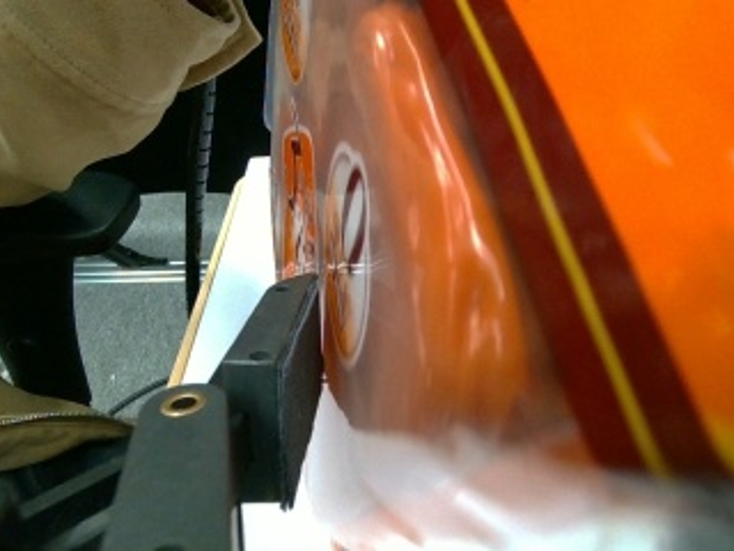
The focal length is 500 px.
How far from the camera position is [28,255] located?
0.358 metres

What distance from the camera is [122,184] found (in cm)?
40.3

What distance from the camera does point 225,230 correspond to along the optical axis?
1.217ft

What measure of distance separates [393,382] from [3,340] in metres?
0.477

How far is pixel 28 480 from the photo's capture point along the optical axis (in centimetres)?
30.9

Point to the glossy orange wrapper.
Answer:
(590,230)

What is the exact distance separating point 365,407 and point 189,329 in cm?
22.8

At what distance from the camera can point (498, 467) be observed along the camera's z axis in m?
0.061

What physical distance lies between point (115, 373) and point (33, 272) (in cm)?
80.8

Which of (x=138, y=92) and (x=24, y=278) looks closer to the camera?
(x=138, y=92)

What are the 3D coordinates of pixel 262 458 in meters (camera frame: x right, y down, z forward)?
(-0.017, 0.030, 0.084)

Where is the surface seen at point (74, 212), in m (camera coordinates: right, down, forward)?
(-0.213, -0.046, 0.372)

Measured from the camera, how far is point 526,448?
57 mm

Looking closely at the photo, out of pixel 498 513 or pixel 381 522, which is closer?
pixel 498 513

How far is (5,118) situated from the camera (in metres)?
0.227

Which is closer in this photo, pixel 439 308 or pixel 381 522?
pixel 439 308

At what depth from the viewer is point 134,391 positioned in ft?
3.581

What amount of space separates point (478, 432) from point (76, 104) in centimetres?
23.9
